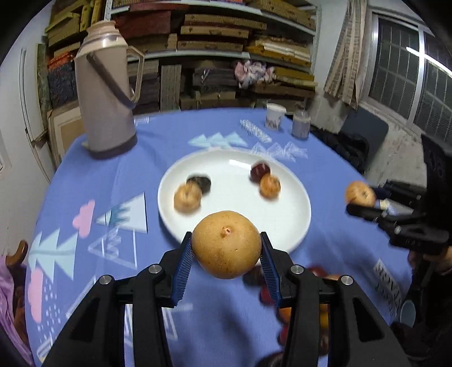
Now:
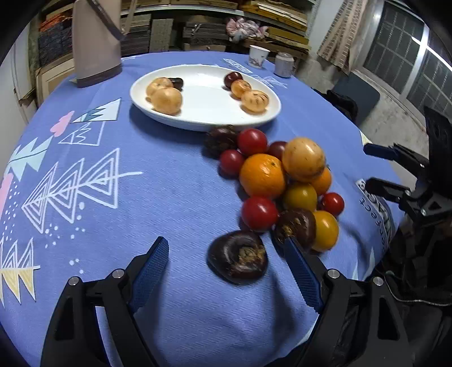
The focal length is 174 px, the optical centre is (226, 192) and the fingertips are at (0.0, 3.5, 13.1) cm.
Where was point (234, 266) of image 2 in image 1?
out of view
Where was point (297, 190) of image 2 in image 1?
[323, 315]
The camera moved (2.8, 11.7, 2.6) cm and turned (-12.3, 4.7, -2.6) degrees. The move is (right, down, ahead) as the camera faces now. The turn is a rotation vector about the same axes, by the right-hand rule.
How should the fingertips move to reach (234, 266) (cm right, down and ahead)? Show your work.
Same point in image 1: out of view, so can't triangulate
Depth by eye ≈ 11.5 cm
Right of the camera ≈ 0.6 cm
Down from the camera ≈ 5.3 cm
Offset = (right, down, depth) − fingertips = (0.6, 5.3, 11.5) − (0.0, 3.5, 13.1) = (0.6, 1.8, -1.6) cm
Is that point where the fingertips would close? maybe
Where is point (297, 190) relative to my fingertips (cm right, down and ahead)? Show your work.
Same point in image 1: (323, 315)
Lens distortion: too large to triangulate
Depth by eye ≈ 15.3 cm
Right of the camera ≈ 6.6 cm
Down from the camera ≈ -0.2 cm
Offset = (right, down, depth) − fingertips = (6.6, -0.2, 15.3) − (0.0, 3.5, 13.1) = (6.6, -3.7, 2.2) cm
Is that point where the fingertips would close? no
